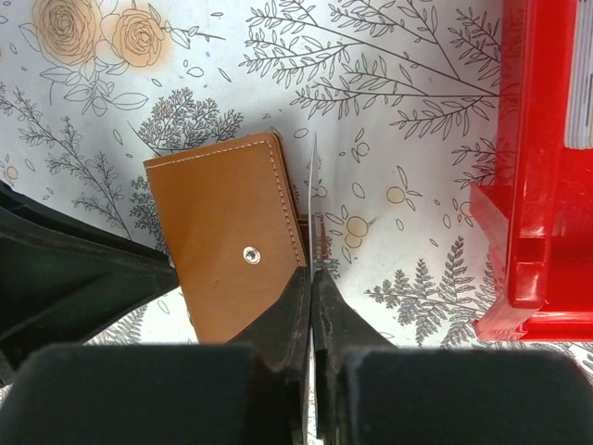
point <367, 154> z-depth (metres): 0.186
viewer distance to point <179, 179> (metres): 0.189
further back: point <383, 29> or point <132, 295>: point <132, 295>
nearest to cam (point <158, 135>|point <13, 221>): point <13, 221>
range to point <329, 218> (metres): 0.199
